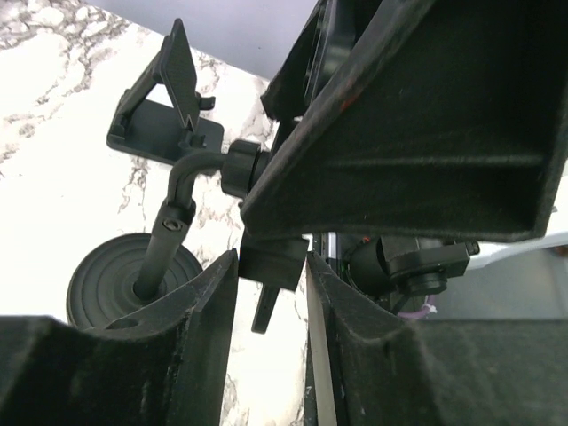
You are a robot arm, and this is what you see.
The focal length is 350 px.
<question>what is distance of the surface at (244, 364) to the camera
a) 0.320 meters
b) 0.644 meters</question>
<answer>a</answer>
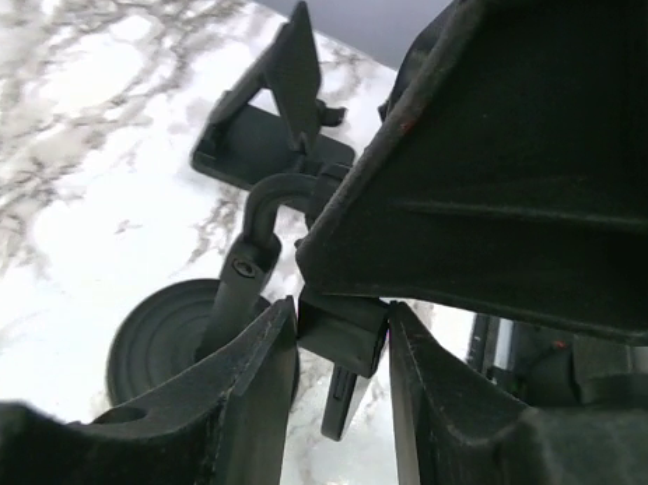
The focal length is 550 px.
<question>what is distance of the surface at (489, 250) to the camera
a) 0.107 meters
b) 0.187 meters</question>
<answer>a</answer>
